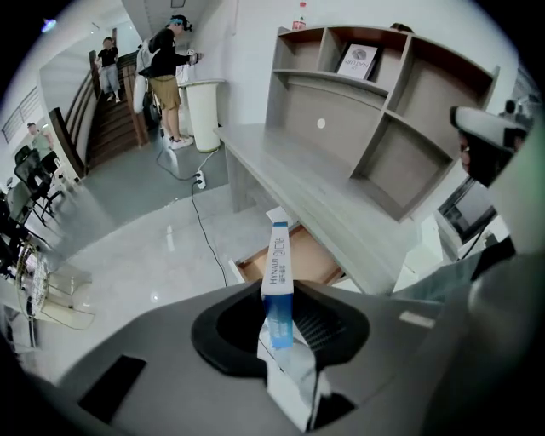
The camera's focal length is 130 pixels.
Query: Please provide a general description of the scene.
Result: The photo shows an indoor space with a glossy pale floor, a grey desk with shelving above it, and several people in the background. In the foreground, a dark gripper holds a slim carton above the floor. An open container with a brown interior is visible beneath the desk.
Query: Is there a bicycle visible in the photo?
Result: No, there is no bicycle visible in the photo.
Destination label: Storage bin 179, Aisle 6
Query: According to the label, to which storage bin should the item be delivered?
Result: Storage bin 179
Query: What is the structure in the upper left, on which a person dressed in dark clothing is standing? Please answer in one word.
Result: Staircase
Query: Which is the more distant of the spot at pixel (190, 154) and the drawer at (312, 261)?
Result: The spot at pixel (190, 154) is further.
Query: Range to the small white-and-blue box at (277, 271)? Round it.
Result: It's about 10cm away.
